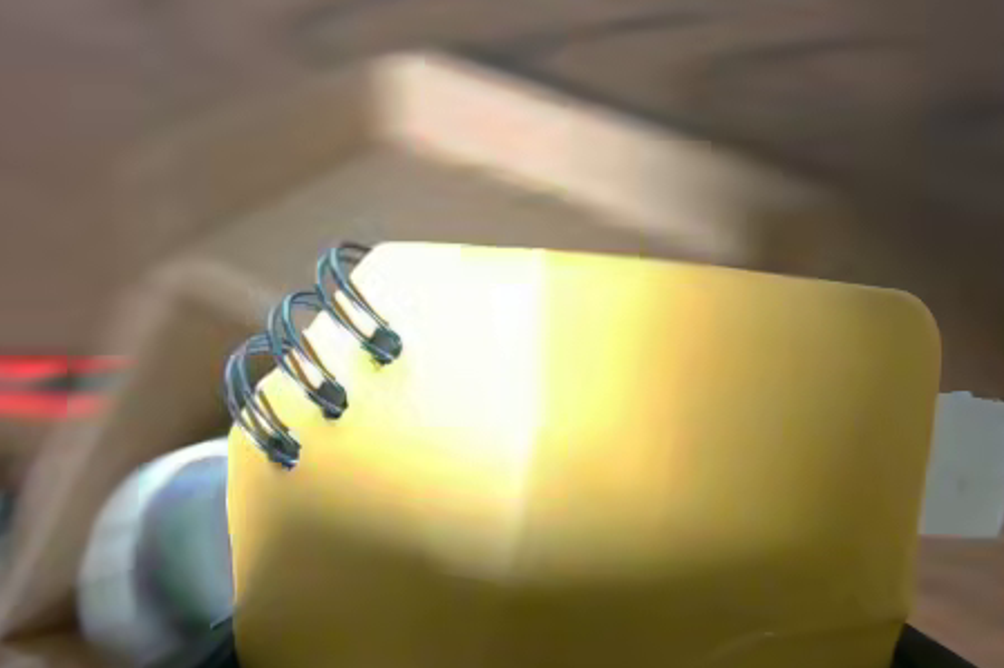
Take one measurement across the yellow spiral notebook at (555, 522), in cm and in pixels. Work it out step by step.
True size ≈ 8.0 cm
Opposite edges: (229, 522), (915, 522)
Size in the image = 915 - 229 = 686 px
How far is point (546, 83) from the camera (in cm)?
34.3
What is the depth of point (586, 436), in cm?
7.7
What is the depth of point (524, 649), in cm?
7.8
